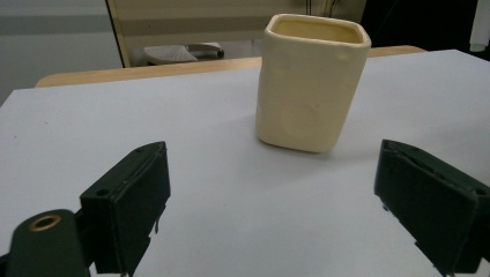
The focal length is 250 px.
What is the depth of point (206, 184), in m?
0.21
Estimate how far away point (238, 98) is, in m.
0.33
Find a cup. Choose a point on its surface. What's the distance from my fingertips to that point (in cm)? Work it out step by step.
Where the fingertips would meet: at (266, 155), depth: about 11.4 cm
Cup: at (316, 47), depth: about 18.6 cm
Ahead = object depth - fingertip depth = 18.6 - 11.4 = 7.2 cm
Right of the fingertips: about 4.3 cm
Down from the fingertips: about -7.5 cm
Straight-line distance = sqrt(ahead^2 + right^2 + down^2) = sqrt(7.2^2 + 4.3^2 + (-7.5)^2) = 11.3 cm
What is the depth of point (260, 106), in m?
0.23
